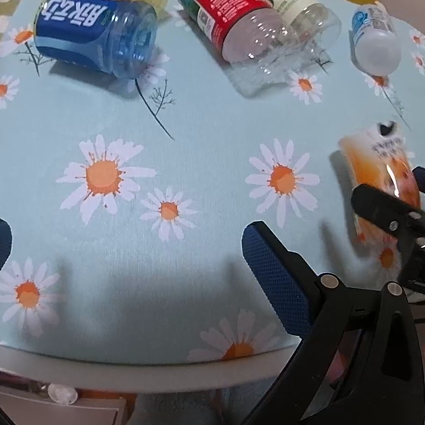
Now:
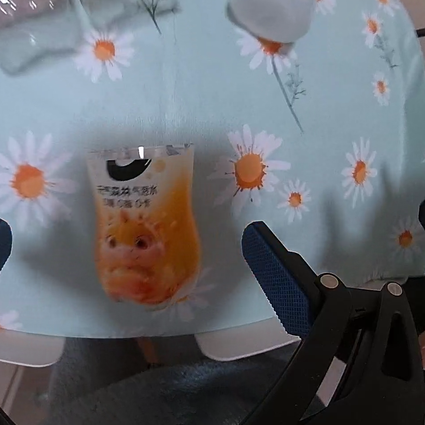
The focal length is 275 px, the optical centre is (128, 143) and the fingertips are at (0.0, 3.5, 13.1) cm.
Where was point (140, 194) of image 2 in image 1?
[397, 144]
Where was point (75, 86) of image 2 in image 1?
[296, 107]
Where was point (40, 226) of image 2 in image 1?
[297, 217]
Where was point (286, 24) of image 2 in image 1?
[389, 61]
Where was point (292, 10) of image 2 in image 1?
[392, 50]
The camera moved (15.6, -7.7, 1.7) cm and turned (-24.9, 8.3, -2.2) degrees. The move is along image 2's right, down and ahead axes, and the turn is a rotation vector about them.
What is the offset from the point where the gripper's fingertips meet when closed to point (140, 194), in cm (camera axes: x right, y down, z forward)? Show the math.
Match in image 1: (397, 144)
Lens distortion: too large to triangulate
Depth ≈ 12.3 cm
Right of the camera = (x − centre x) × depth ÷ focal length = (140 − 128) × 12.3 ÷ 275 = 0.5 cm
Down from the camera = (y − centre y) × depth ÷ focal length = (194 − 143) × 12.3 ÷ 275 = 2.3 cm
From the fingertips = (right, down, depth) − fingertips = (0.5, 2.3, 12.3) − (0.0, 3.5, 13.1) = (0.5, -1.2, -0.8) cm
Is that point where the fingertips would close? maybe
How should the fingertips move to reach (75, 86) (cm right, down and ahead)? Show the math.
Match in image 1: (296, 107)
Lens distortion: too large to triangulate
Depth ≈ 17.6 cm
Right of the camera ≈ -3.5 cm
Down from the camera ≈ -3.8 cm
From the fingertips = (right, down, depth) − fingertips = (-3.5, -3.8, 17.6) − (0.0, 3.5, 13.1) = (-3.5, -7.3, 4.5) cm
Is that point where the fingertips would close? no
